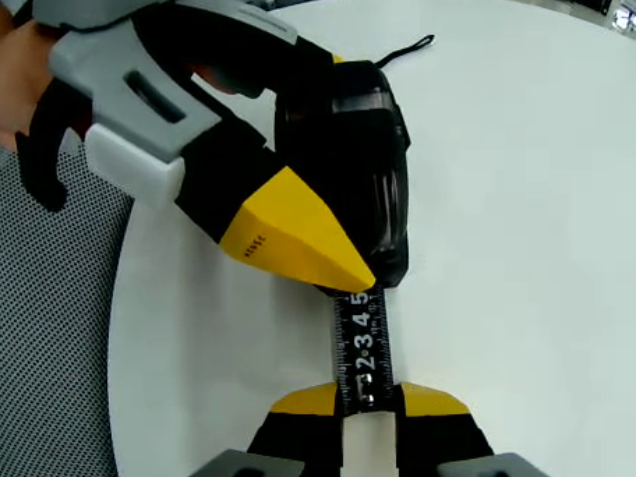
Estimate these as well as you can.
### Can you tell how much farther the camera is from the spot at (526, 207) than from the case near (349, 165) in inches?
2.0

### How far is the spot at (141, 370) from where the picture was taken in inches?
5.9

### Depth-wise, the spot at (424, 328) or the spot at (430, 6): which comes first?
spot at (424, 328)

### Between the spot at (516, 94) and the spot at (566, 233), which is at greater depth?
spot at (516, 94)

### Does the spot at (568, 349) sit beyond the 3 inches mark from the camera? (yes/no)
yes

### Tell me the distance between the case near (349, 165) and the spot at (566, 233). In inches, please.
5.6

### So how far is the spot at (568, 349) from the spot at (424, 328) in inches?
3.2

